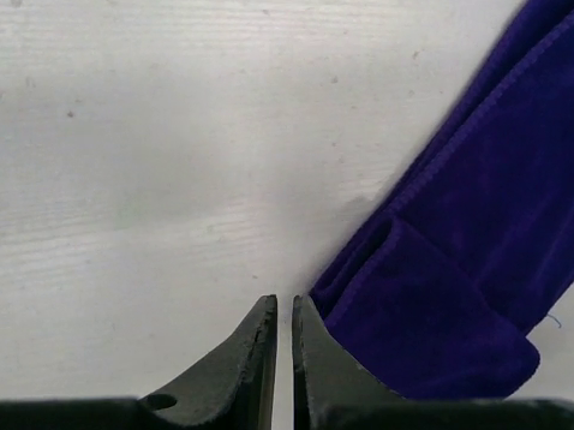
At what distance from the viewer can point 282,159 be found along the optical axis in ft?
0.754

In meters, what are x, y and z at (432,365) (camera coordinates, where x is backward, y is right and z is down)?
(-0.260, 0.083, 0.086)

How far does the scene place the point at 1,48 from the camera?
0.623 feet

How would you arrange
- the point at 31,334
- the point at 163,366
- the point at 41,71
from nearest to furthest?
1. the point at 41,71
2. the point at 31,334
3. the point at 163,366

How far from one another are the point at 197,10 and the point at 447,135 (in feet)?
0.446

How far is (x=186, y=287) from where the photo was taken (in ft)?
0.778

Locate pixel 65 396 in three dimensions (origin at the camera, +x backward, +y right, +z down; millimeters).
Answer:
(-238, -111, 92)

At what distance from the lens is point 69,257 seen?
8.63 inches

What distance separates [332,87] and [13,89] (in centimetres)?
13.6

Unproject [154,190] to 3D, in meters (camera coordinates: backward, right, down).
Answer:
(-0.220, -0.061, -0.011)

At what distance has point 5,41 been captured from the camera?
0.622 feet

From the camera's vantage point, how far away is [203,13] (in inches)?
8.00

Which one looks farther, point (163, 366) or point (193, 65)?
point (163, 366)

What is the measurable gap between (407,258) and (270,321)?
0.135m

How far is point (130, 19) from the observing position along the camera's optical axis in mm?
197

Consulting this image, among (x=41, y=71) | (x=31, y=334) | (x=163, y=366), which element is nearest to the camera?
(x=41, y=71)

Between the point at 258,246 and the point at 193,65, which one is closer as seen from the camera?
the point at 193,65

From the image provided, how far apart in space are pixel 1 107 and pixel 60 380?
0.131 meters

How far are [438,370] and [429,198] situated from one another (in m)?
0.100

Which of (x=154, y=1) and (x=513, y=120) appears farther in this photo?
(x=513, y=120)

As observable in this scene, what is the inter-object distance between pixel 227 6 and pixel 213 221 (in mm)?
97

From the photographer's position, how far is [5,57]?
191 mm

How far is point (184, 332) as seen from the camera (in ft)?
0.799
